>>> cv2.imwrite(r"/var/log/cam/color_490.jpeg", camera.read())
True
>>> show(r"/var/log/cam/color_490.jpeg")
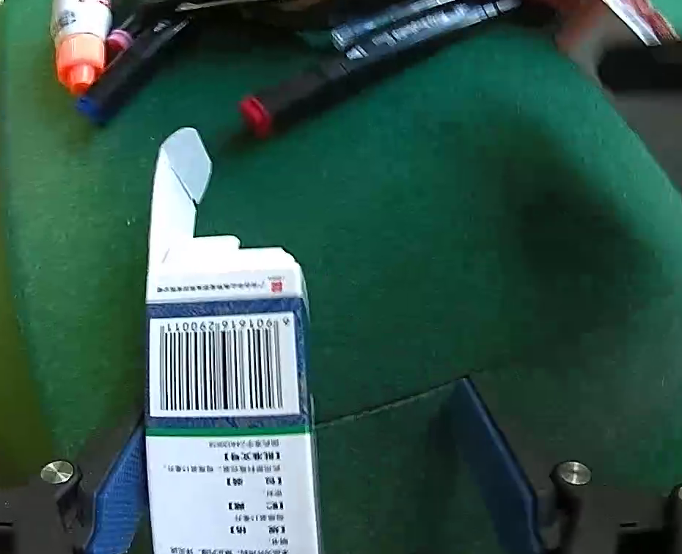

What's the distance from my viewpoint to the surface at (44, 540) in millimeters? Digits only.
58
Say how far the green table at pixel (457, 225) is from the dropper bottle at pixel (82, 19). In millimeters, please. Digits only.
168
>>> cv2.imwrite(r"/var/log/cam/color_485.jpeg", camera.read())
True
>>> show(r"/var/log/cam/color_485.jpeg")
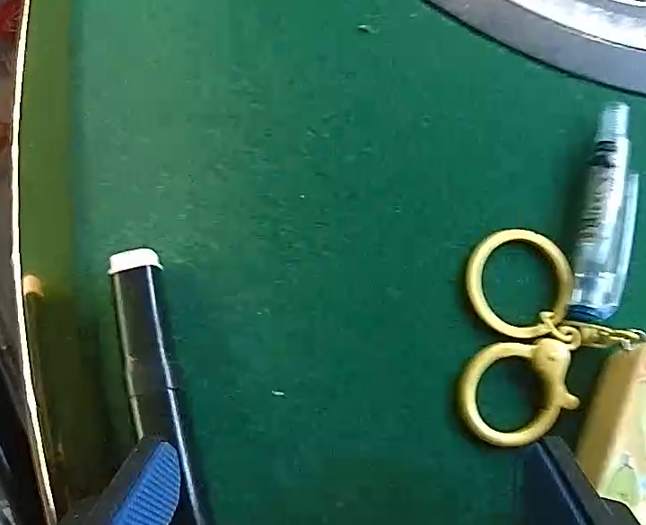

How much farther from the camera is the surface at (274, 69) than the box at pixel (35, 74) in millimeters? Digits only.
36
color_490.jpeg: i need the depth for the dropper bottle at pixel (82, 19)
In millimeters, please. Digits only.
141
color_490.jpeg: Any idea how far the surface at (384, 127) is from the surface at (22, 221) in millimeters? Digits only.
139
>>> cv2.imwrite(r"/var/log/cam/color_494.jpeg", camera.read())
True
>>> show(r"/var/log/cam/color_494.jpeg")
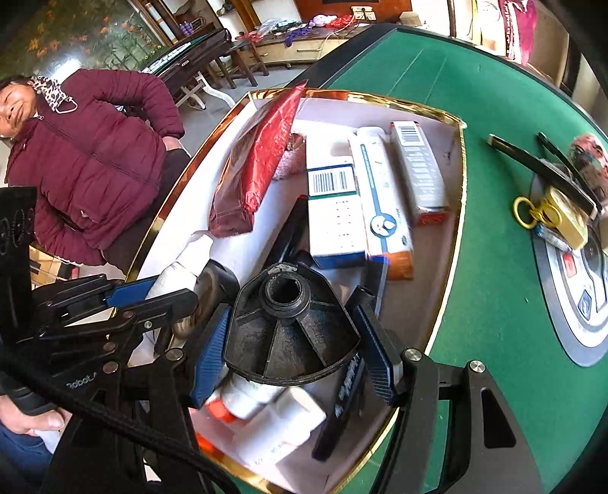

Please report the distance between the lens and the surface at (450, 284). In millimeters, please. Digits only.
106
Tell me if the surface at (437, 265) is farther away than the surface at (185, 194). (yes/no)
No
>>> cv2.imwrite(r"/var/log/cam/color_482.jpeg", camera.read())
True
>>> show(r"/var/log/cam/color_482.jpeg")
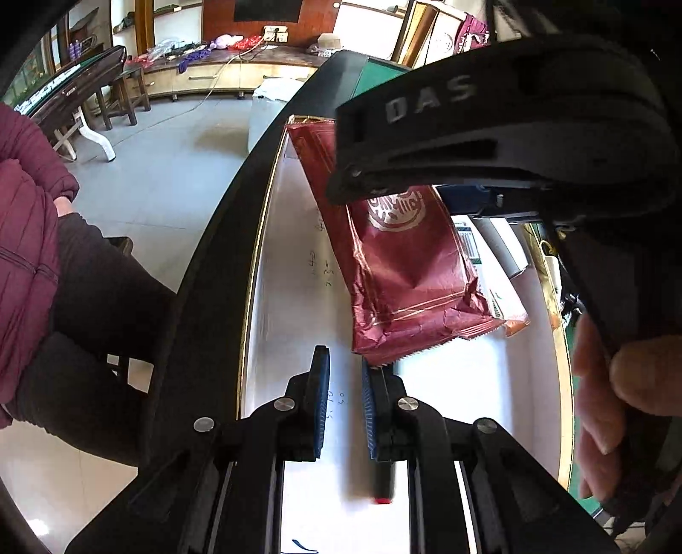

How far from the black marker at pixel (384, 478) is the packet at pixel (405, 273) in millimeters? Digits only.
116
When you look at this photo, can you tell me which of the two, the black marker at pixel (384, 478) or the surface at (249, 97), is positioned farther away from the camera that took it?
surface at (249, 97)
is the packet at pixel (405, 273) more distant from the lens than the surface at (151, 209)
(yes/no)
No
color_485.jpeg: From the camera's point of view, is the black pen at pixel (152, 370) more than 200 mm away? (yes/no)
No
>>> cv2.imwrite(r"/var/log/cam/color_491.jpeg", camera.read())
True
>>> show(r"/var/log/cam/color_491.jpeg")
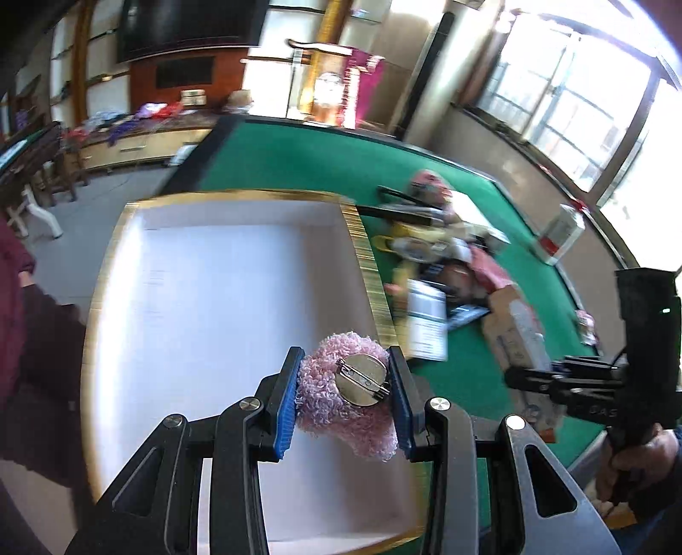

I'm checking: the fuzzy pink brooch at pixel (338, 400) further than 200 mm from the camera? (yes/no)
No
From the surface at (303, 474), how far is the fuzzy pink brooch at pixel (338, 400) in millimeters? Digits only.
131
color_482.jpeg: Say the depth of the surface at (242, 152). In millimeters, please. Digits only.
1150
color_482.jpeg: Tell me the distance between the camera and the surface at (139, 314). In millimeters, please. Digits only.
309
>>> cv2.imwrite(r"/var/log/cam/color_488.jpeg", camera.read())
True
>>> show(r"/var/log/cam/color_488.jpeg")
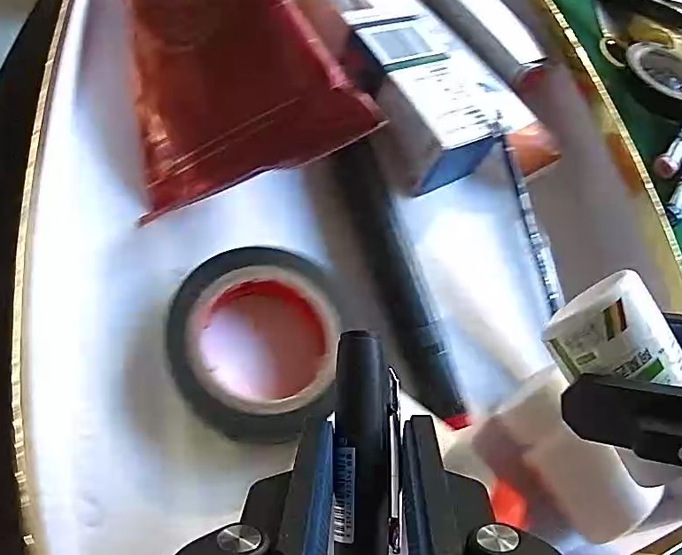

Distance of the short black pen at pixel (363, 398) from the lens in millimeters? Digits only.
117
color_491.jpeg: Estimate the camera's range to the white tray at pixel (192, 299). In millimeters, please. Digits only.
232
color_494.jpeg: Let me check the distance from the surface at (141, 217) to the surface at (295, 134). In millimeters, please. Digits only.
502
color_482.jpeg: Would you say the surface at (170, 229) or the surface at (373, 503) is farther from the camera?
surface at (170, 229)
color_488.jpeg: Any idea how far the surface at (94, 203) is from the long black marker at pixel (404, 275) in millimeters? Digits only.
112
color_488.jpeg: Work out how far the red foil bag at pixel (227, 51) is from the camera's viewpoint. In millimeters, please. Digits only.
175
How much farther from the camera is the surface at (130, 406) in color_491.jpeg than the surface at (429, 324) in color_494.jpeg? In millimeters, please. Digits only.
48
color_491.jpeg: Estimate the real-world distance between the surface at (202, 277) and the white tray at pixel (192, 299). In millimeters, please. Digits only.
27
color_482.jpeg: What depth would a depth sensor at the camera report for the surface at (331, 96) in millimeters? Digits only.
274
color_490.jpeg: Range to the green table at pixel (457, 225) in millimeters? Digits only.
145
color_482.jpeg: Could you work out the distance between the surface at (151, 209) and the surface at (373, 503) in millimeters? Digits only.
1277
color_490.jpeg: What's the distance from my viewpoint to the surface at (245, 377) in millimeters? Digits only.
98
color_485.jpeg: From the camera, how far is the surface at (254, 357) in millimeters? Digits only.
142
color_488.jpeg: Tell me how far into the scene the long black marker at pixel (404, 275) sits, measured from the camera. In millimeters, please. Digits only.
184
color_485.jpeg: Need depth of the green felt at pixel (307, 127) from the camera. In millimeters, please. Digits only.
155
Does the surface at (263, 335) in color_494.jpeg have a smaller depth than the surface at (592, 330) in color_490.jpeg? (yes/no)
Yes
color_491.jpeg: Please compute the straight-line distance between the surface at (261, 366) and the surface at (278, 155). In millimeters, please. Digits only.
412
